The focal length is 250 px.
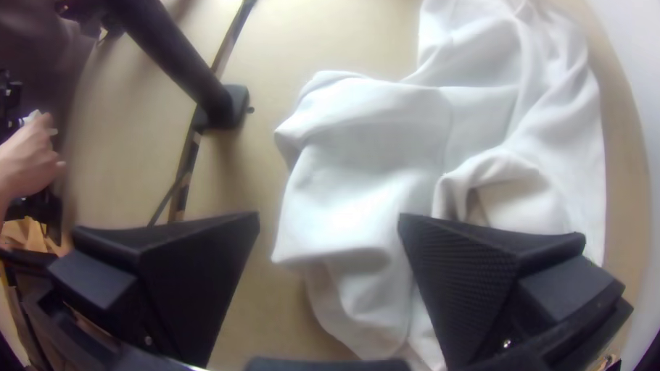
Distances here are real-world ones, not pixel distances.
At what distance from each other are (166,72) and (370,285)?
0.186 m

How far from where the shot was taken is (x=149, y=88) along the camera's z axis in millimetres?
228

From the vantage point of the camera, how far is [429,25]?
0.670 ft

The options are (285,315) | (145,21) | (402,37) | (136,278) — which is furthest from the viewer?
(402,37)

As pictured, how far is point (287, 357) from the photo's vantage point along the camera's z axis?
169 mm

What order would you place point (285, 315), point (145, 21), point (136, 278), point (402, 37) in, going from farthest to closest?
point (402, 37) > point (285, 315) > point (145, 21) > point (136, 278)

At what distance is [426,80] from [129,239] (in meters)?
0.217

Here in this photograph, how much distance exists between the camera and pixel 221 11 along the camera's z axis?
243 millimetres

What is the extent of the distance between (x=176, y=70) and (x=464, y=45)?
242mm

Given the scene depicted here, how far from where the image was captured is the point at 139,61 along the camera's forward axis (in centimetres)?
24.0

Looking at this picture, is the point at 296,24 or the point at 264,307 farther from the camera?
the point at 296,24

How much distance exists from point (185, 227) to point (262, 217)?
123 mm

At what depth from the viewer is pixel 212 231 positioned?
0.248ft

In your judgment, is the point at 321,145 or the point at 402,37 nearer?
the point at 321,145

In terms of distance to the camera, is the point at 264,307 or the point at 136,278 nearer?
the point at 136,278

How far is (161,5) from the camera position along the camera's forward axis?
9.2 centimetres

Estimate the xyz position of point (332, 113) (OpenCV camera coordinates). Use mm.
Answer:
(1, -37, 125)

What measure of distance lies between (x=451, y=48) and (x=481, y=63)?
0.050 metres

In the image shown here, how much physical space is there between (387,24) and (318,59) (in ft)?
0.290

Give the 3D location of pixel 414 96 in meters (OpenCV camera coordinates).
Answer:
(0.047, -0.048, 0.125)

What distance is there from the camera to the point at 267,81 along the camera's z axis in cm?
21.4

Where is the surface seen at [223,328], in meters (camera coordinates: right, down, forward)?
(-0.090, 0.127, 0.176)

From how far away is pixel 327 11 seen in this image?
0.228 meters
